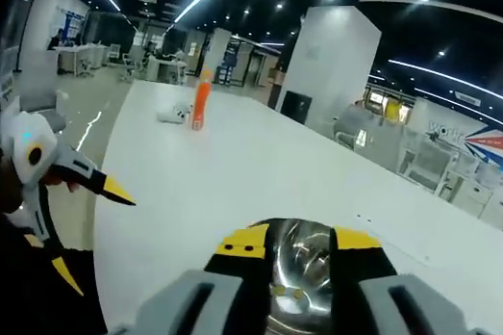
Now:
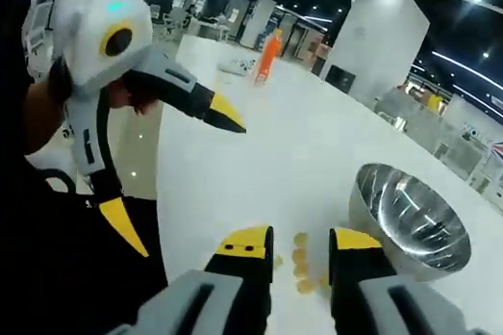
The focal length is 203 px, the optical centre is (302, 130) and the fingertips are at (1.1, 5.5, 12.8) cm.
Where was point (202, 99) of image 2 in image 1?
[98, 182]
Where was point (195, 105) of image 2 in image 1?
[95, 187]
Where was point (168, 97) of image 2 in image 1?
[79, 181]
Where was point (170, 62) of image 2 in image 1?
[77, 153]
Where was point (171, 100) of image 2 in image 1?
[81, 182]
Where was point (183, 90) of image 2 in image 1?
[84, 177]
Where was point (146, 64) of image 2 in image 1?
[61, 159]
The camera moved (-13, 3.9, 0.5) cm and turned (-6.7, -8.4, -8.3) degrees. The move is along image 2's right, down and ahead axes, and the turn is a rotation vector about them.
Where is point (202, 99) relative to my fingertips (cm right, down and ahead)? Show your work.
Match in image 1: (98, 182)
Lens distortion: too large to triangulate
Depth ~ 17.2 cm
Right of the camera ~ -9.3 cm
Down from the camera ~ -2.9 cm
Offset = (right, down, depth) - fingertips = (-9.3, -2.9, 17.2) - (1.1, 5.5, 12.8) = (-10.4, -8.4, 4.4) cm
Between the fingers? no
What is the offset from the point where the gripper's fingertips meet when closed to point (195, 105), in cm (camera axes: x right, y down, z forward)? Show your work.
Match in image 1: (95, 187)
Lens distortion: too large to triangulate
Depth ~ 17.1 cm
Right of the camera ~ -10.0 cm
Down from the camera ~ -2.4 cm
Offset = (right, down, depth) - fingertips = (-10.0, -2.4, 17.1) - (1.1, 5.5, 12.8) = (-11.1, -7.9, 4.3) cm
Between the fingers? no
